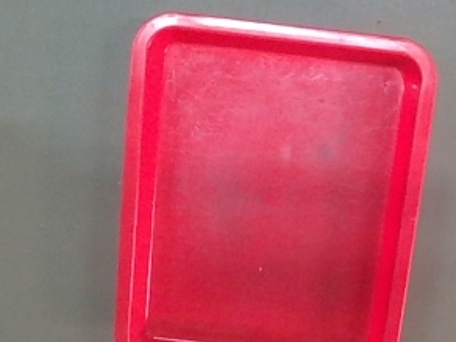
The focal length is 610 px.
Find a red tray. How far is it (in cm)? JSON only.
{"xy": [275, 141], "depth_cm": 55.6}
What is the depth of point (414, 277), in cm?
58.4
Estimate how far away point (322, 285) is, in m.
0.581
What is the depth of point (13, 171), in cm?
56.0
